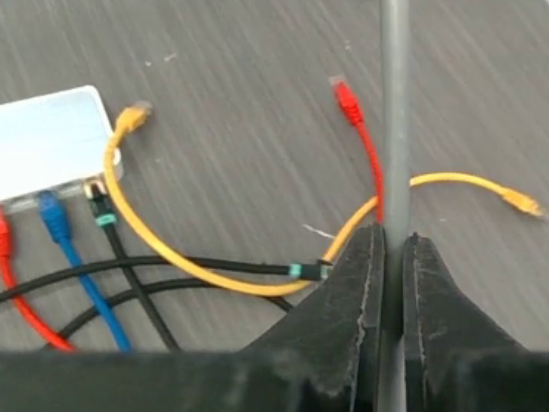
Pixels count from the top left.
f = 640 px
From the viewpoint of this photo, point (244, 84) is 520 mm away.
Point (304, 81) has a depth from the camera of 526 mm.
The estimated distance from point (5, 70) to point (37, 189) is 117 mm.
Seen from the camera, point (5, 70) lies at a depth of 508 mm.
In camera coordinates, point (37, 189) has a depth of 445 mm.
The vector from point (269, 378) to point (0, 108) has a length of 469 mm.
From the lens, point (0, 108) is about 465 mm away.
